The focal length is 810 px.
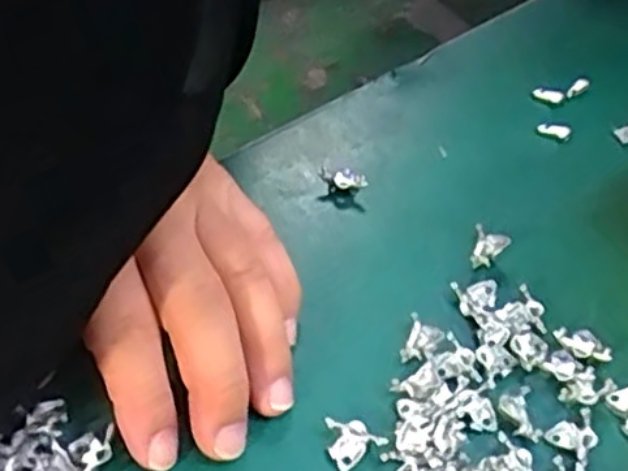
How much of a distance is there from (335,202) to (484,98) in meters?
0.091

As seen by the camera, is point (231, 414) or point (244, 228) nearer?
point (231, 414)

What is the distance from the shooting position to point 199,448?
234mm

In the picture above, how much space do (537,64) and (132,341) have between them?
0.225m

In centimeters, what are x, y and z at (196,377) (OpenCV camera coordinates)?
(-3.3, 4.0, 22.9)

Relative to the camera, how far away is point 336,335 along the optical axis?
270 millimetres

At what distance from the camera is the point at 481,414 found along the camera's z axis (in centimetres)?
24.5

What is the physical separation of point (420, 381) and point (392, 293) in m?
0.041

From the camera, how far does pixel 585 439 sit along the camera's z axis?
0.239 meters

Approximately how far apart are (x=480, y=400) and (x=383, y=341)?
0.037 meters

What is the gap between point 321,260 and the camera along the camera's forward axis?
0.961 feet

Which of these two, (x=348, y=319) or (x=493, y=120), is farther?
(x=493, y=120)

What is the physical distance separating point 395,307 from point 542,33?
16.8 cm

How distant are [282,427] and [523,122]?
0.171m

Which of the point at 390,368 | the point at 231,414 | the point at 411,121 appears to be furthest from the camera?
the point at 411,121

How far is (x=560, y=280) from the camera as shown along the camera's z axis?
0.285 m

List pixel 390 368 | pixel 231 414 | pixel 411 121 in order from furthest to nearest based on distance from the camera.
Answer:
pixel 411 121
pixel 390 368
pixel 231 414

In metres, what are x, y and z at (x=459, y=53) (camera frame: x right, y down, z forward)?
(0.064, -0.080, 0.361)

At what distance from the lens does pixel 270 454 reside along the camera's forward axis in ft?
0.779

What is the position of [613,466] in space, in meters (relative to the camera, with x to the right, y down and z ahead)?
(0.089, 0.069, 0.239)

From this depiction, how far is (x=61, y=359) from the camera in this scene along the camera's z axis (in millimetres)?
230

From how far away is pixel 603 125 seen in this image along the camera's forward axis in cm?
33.5

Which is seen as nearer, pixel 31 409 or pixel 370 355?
pixel 31 409
